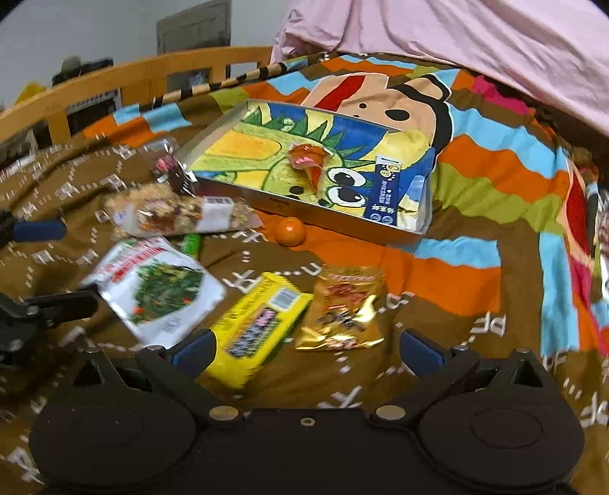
Let me know the depth of the small dark packet located at (171, 167).
0.312 metres.
What's the distance to the wooden bed rail located at (152, 72) from the camera position?
0.467 metres.
What's the depth to the yellow box located at (259, 327)?
0.208 metres.
Estimate how far the small dark packet located at (171, 167) lies from the wooden bed rail located at (152, 72) in the physical scene.
0.398 metres.
Measure the straight-line distance from the metal tray located at (335, 224) to the small orange located at (290, 231).
0.052 metres.
From the camera, how far is the gold packet located at (348, 308)?
0.224 metres.
Guess how far the metal tray located at (335, 224) is from the lens.
0.311 metres.
